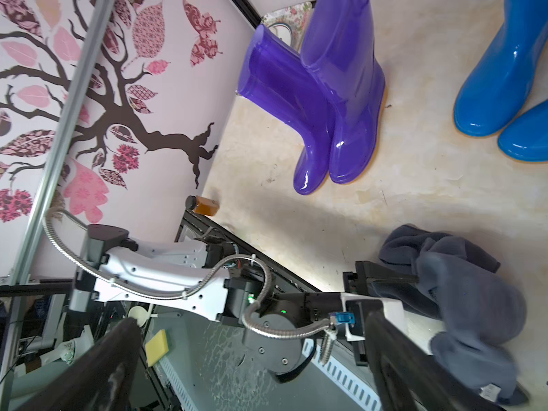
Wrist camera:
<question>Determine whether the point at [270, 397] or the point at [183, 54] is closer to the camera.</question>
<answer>The point at [270, 397], by the look of it.</answer>
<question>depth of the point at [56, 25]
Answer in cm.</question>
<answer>49 centimeters.</answer>
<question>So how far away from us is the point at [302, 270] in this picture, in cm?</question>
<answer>Its depth is about 57 centimeters.</answer>
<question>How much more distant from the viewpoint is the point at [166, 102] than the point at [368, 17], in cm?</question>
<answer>Close to 39 centimeters.</answer>
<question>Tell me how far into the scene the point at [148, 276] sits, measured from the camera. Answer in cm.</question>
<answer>About 31 centimeters from the camera.</answer>
